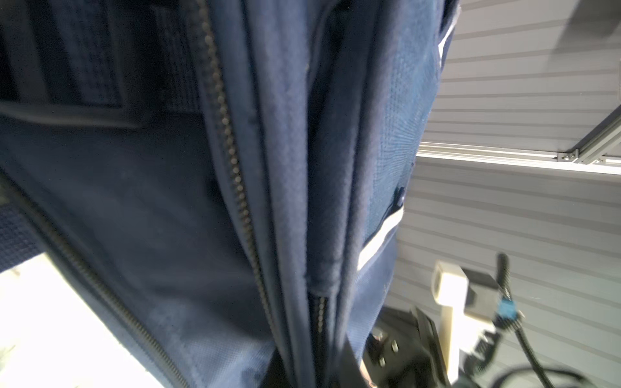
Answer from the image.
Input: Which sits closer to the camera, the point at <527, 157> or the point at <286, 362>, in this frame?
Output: point at <286, 362>
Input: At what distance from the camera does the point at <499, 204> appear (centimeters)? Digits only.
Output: 68.5
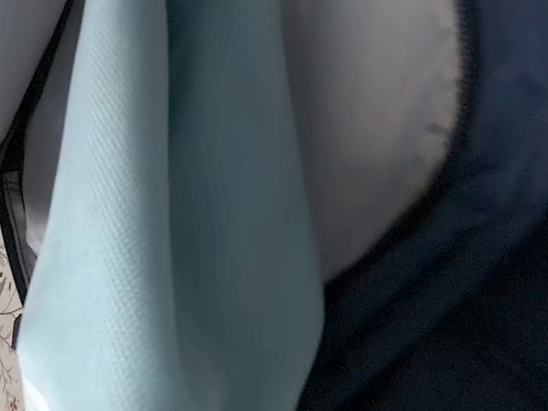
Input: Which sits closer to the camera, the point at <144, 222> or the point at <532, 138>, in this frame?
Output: point at <144, 222>
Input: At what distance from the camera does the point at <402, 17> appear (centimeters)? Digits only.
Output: 13.5
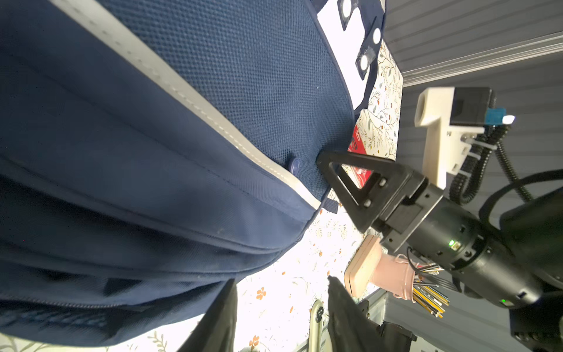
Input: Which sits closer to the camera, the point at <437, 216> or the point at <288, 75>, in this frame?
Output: point at <288, 75>
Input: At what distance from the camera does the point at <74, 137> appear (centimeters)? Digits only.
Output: 7.0
